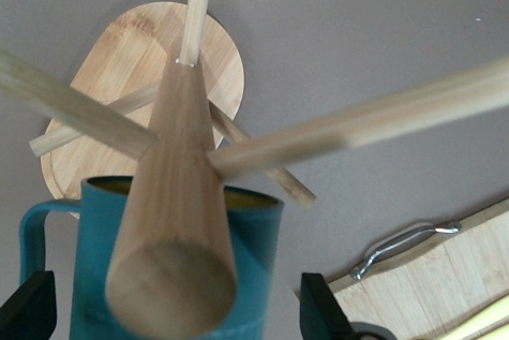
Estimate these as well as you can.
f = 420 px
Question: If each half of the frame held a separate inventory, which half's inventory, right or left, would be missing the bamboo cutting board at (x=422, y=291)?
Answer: Left.

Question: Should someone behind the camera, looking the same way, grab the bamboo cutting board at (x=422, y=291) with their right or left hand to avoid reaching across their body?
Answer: Right.

